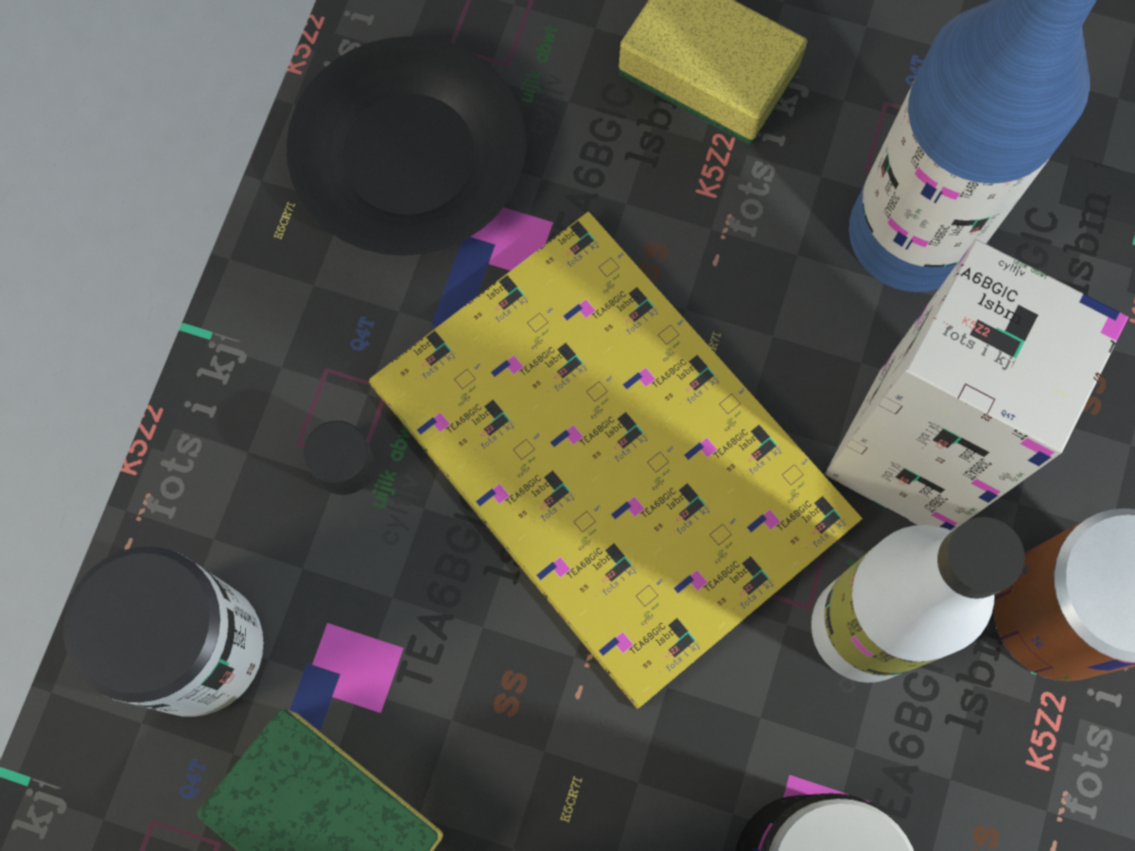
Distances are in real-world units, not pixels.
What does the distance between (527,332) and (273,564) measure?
0.632 feet

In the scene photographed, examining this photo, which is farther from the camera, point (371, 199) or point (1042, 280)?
point (371, 199)

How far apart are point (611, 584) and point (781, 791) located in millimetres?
142

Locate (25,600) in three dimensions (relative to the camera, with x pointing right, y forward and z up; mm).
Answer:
(-583, 1543, -189)

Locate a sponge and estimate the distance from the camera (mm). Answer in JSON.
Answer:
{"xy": [712, 60], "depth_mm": 834}

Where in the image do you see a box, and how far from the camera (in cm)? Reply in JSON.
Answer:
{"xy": [977, 390], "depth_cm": 61.3}

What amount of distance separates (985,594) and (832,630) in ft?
0.570

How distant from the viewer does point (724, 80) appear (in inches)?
32.72

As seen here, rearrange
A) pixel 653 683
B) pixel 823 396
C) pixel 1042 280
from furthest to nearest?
pixel 823 396, pixel 653 683, pixel 1042 280

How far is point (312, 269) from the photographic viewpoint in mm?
839

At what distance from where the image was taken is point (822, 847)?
0.641m

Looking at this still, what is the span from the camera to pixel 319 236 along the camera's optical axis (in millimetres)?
844

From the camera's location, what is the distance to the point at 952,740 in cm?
77.0

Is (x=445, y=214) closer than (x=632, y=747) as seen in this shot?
No

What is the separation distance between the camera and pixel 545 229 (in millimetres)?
846

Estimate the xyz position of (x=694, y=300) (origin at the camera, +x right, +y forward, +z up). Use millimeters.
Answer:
(74, 834, 73)

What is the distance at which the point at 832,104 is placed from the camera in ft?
2.845

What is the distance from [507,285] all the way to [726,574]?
20.7 cm

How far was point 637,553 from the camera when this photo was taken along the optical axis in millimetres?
786
